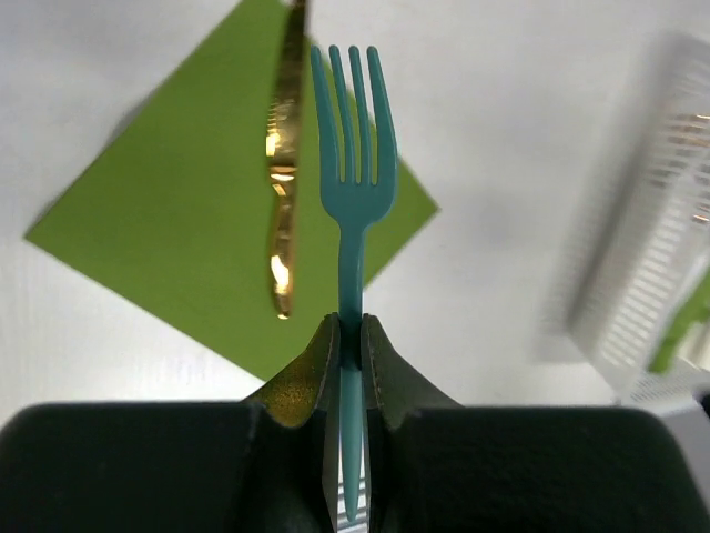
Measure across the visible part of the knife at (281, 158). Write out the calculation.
Physical size ≈ 1.9 cm
Endpoints: (267, 158), (296, 159)
Apparent size = sqrt((296 - 267)^2 + (159 - 158)^2) = 29 px
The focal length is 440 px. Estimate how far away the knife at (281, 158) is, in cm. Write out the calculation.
Depth = focal length * physical size / apparent size = 440 * 1.9 / 29 = 28.8 cm
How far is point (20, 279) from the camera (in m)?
0.24
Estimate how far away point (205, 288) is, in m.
0.29
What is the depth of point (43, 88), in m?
0.21
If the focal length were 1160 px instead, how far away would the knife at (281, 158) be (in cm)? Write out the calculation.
Depth = focal length * physical size / apparent size = 1160 * 1.9 / 29 = 76.0 cm
